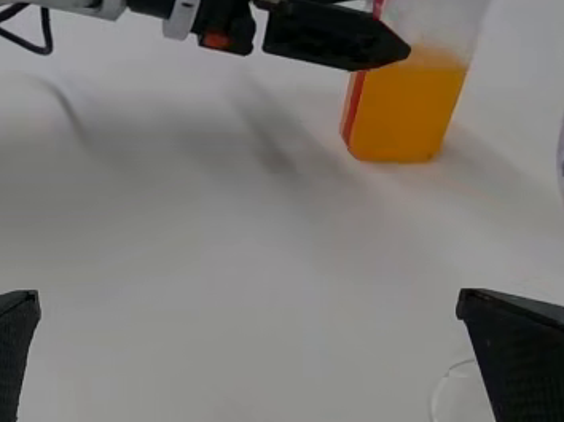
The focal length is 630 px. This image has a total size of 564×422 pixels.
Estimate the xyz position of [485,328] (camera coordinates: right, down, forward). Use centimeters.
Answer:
(3.1, 1.8, 10.0)

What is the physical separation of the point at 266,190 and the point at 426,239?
8.5 centimetres

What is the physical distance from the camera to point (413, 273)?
0.302m

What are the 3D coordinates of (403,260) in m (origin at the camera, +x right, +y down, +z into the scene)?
(0.057, 0.024, 0.309)

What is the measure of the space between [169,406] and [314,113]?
0.255 meters

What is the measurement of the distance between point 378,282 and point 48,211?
0.531 feet

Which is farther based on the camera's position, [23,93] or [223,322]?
[23,93]

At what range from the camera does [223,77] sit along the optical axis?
0.451 m

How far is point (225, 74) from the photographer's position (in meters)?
0.456

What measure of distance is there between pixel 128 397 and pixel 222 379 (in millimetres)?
36

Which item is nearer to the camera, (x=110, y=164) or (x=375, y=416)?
(x=375, y=416)

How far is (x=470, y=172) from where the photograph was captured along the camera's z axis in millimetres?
389

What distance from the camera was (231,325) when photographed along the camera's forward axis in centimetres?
25.5

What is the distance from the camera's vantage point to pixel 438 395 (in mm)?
244

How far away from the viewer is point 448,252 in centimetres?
32.0

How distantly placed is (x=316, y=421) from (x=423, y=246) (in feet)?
0.415

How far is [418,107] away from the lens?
37.0 cm

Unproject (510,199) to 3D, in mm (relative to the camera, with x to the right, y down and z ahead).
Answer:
(125, -5, 371)

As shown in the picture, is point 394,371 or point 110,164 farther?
point 110,164

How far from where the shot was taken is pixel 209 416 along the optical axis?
21.8cm

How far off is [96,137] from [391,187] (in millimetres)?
171
